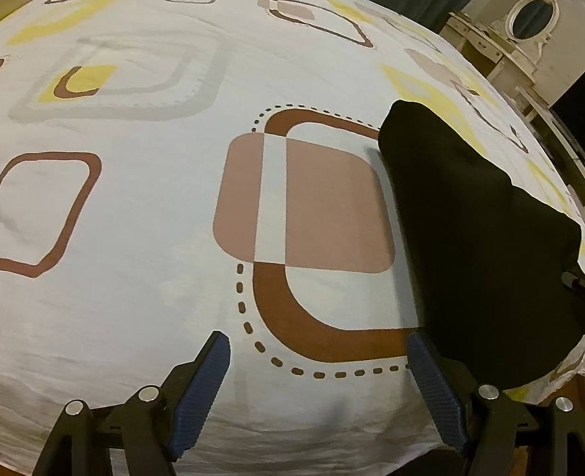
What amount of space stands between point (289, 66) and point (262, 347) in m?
0.33

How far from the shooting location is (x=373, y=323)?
166mm

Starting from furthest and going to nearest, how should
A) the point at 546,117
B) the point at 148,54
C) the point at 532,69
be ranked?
the point at 532,69
the point at 546,117
the point at 148,54

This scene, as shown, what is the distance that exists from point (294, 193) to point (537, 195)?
1.736 feet

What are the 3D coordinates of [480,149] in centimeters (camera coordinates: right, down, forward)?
(31.3, -15.8, 39.5)

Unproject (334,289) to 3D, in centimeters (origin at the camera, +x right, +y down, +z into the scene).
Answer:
(2.6, 3.1, 17.1)

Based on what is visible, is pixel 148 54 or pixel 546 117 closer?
pixel 148 54

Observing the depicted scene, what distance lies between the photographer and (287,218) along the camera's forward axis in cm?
18.9

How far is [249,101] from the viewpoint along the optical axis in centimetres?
25.1

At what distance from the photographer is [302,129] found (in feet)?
0.81

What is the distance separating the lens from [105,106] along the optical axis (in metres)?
0.20

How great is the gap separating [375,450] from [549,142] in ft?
7.38

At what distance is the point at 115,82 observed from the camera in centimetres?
22.0

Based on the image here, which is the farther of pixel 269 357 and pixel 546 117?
pixel 546 117

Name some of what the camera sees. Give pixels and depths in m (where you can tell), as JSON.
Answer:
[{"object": "oval mirror", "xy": [527, 16]}, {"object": "patterned bed sheet", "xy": [128, 208], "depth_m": 0.158}]

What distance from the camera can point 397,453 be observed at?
15.2cm

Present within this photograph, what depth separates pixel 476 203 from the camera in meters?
0.17
